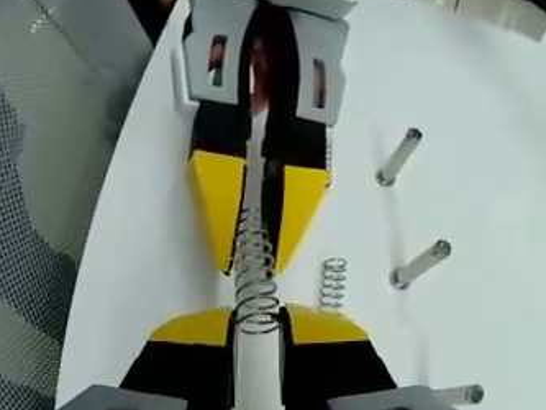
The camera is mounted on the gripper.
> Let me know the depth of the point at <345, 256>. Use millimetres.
around 236 mm
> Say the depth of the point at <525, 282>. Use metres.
around 0.244 m
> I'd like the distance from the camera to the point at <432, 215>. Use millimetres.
around 265 mm
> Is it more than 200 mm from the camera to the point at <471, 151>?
yes
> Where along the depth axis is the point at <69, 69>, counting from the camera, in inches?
around 9.0 in
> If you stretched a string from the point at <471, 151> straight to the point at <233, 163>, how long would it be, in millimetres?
around 280 mm
